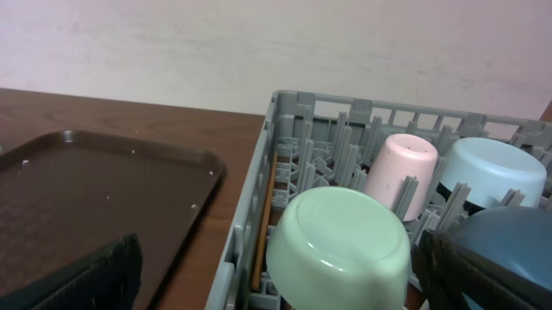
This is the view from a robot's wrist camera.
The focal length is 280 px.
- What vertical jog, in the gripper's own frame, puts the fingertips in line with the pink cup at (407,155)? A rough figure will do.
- down by 5 centimeters
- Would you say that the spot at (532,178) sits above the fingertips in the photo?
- yes
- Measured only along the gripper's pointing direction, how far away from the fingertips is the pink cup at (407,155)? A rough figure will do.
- 20 centimeters
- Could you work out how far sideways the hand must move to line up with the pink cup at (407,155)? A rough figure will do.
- right by 14 centimeters
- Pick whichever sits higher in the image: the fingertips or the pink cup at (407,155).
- the pink cup at (407,155)
